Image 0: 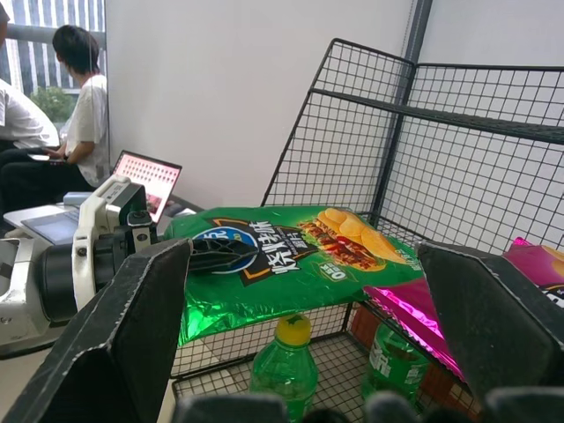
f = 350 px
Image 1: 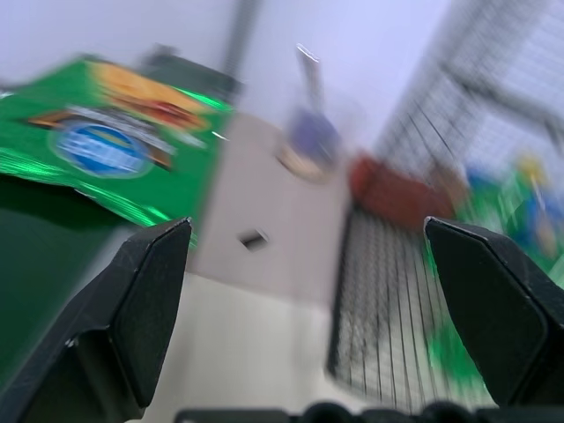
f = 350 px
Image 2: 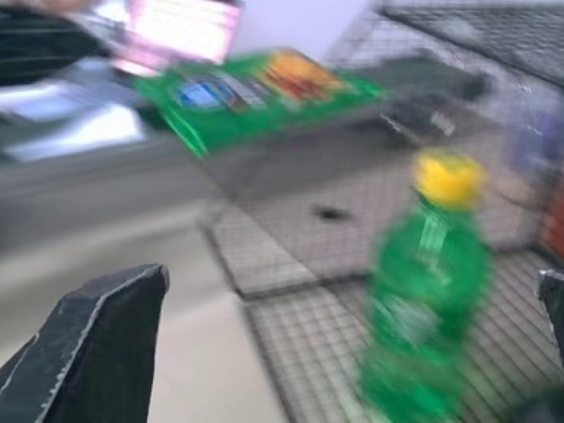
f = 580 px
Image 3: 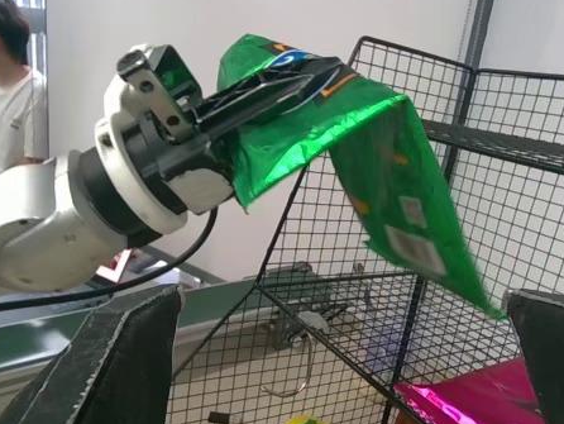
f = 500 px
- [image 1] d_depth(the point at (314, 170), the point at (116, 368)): 45.0cm
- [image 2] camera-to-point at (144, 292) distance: 9.0cm
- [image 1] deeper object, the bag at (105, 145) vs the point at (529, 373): the bag at (105, 145)
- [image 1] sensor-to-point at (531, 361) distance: 6.3cm
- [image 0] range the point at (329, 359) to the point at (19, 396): 48.3cm
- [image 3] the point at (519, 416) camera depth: 20.2cm
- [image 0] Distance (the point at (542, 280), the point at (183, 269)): 23.1cm
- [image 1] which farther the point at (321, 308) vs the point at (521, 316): the point at (321, 308)
